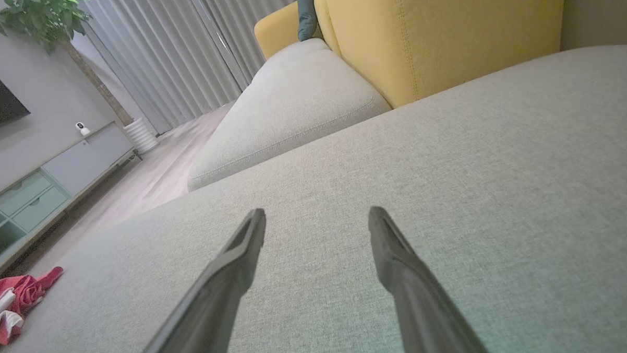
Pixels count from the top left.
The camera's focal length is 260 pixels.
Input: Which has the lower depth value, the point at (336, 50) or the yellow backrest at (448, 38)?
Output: the yellow backrest at (448, 38)
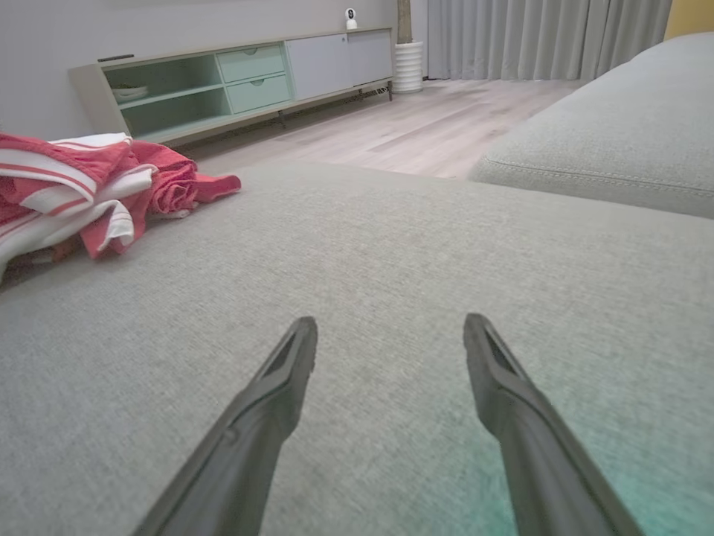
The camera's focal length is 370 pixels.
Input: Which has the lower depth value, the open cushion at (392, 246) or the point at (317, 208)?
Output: the open cushion at (392, 246)
